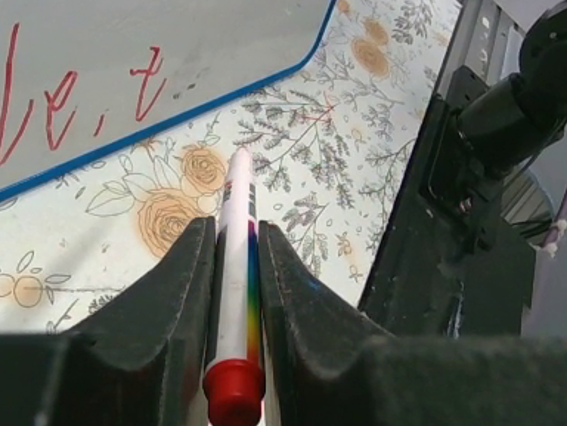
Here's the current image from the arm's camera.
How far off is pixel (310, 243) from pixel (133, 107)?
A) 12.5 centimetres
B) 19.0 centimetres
A
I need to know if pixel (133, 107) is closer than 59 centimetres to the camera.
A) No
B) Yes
B
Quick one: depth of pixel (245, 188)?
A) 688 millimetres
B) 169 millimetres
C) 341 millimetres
B
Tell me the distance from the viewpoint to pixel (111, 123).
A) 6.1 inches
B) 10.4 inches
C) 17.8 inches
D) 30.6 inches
B
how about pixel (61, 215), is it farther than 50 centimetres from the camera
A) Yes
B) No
B
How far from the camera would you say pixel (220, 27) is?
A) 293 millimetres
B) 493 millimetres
A
